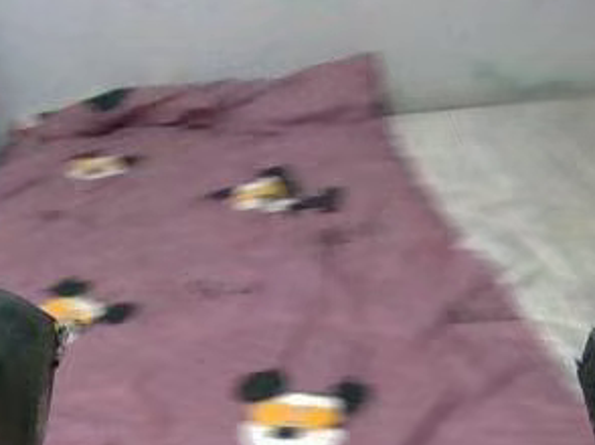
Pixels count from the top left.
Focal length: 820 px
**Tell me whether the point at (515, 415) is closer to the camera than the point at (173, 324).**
Yes

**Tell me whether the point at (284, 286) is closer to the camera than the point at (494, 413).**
No

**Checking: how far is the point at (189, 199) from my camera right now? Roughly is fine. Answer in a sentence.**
The camera's distance to the point at (189, 199) comes out to 111 cm.

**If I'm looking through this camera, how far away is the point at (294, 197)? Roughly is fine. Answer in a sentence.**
The distance between the lens and the point at (294, 197) is 110 cm.

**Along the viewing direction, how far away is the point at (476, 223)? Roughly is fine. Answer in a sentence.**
In camera coordinates, the point at (476, 223) has a depth of 103 cm.

